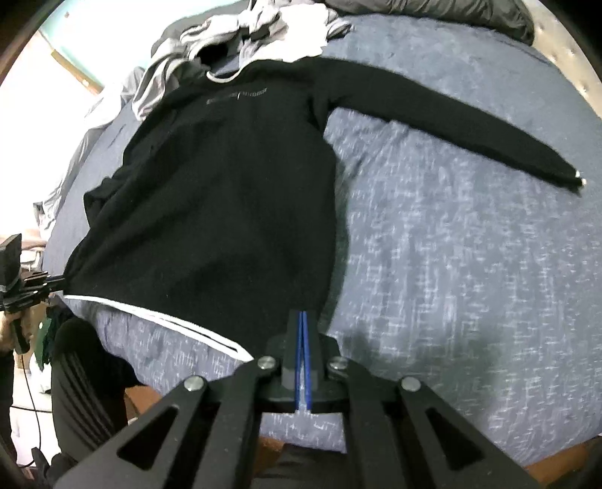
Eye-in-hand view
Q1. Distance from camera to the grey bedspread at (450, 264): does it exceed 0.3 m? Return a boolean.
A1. false

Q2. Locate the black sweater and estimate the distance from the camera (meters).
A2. (225, 210), 0.264 m

